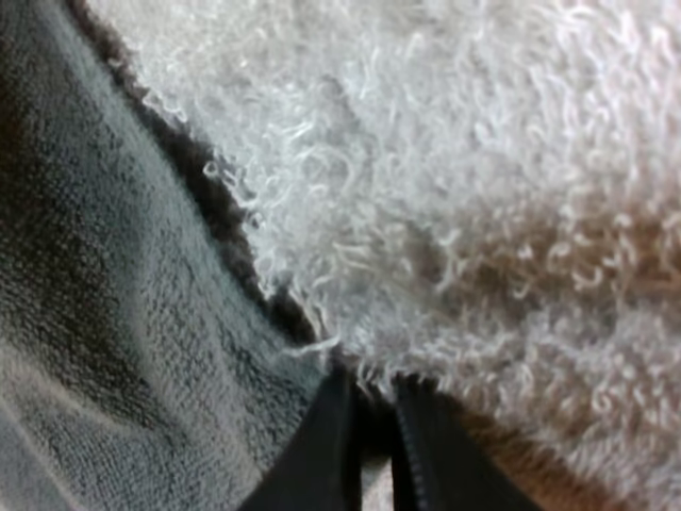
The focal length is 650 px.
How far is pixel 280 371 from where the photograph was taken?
0.135 metres

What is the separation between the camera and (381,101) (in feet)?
0.329

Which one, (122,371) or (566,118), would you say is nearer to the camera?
(566,118)

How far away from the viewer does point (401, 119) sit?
0.328 ft

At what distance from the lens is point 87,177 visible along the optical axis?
15.4 cm

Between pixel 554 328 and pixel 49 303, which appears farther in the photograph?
pixel 49 303

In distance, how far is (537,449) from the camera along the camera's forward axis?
0.107 metres

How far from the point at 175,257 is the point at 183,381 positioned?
33mm

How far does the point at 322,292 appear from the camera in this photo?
0.120 metres

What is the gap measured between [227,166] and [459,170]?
53 mm

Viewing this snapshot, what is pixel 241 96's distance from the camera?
0.389 ft

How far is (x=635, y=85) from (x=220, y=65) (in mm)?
72

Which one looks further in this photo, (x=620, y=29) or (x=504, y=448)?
(x=504, y=448)

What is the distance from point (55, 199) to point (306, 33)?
88 mm

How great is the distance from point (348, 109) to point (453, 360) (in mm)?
45

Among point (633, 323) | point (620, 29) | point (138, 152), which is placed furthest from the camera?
point (138, 152)

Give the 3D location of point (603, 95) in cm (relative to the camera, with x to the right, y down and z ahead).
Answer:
(2.9, -1.9, 7.4)

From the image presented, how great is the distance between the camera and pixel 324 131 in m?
0.110

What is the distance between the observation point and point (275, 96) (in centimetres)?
11.4

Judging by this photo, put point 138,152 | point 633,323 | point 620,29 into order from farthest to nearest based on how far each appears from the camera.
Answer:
1. point 138,152
2. point 633,323
3. point 620,29

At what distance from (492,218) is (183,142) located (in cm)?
6.8

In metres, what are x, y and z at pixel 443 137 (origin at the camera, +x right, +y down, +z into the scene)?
(0.014, -0.019, 0.096)

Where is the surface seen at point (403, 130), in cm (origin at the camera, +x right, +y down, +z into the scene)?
(0.9, -2.1, 10.0)
